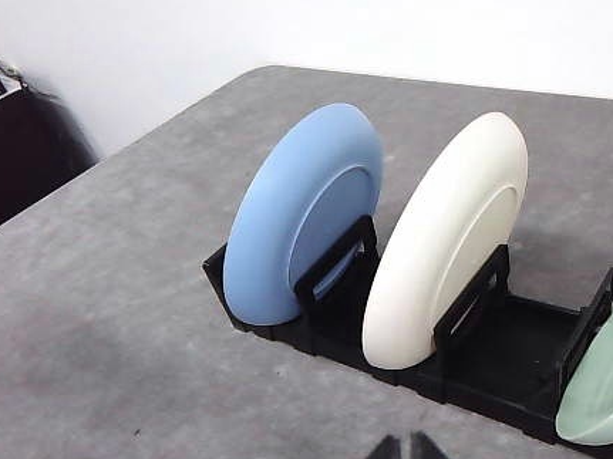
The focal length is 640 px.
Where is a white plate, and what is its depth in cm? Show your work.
Position in the image: (458, 215)
Endpoints: (368, 360), (517, 128)
Apparent size = √((517 − 368)² + (360 − 128)²) = 276 px
Real size ≈ 18.9 cm
Distance from the camera = focal length × real size ÷ apparent size = 640 × 18.9 ÷ 276 = 43.8 cm
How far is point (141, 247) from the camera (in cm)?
74.8
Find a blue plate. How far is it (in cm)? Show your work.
Position in the image: (316, 182)
Endpoints: (230, 307), (367, 120)
Apparent size = √((367 − 230)² + (307 − 120)²) = 232 px
Real size ≈ 18.5 cm
Distance from the camera = focal length × real size ÷ apparent size = 640 × 18.5 ÷ 232 = 51.0 cm
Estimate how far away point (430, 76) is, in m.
0.925
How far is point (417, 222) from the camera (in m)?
0.387
